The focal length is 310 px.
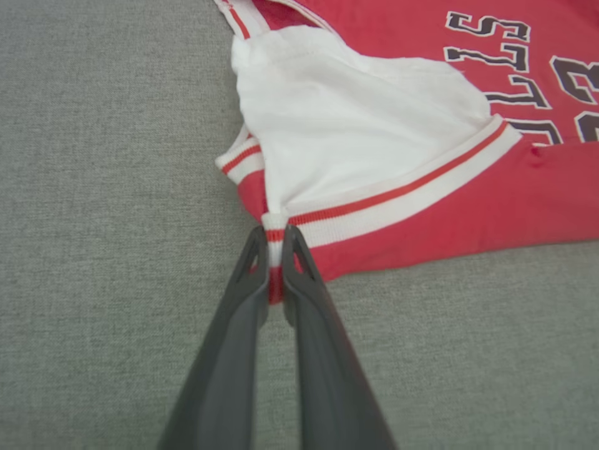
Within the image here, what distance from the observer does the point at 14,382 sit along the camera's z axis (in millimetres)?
109

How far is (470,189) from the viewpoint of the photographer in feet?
0.535

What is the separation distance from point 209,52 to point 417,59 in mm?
125

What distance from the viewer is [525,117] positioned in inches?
7.58

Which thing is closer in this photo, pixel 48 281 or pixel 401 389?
pixel 48 281

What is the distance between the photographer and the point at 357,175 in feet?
0.461

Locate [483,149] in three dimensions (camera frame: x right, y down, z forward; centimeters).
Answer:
(9.7, -4.0, 16.9)

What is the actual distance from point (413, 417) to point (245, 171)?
129mm

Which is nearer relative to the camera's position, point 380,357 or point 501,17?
point 380,357

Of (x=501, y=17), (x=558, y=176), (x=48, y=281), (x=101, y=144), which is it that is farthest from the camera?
(x=501, y=17)

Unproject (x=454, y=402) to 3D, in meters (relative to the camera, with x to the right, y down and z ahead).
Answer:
(0.069, 0.079, 0.144)

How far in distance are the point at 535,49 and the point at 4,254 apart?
1.122 ft

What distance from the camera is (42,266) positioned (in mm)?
121

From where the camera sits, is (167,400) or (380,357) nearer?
(167,400)

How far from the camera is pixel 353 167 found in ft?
0.464

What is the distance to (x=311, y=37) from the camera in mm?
163

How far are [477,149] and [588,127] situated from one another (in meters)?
0.099

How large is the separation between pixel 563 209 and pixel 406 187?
99mm

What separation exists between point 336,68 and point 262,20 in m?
0.065

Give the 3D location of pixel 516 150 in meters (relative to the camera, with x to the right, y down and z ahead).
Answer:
(0.121, -0.042, 0.180)

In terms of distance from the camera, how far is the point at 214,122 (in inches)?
6.11

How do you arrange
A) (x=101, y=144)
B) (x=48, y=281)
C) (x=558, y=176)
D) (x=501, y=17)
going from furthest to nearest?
(x=501, y=17)
(x=558, y=176)
(x=101, y=144)
(x=48, y=281)

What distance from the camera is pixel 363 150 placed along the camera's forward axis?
0.147 metres
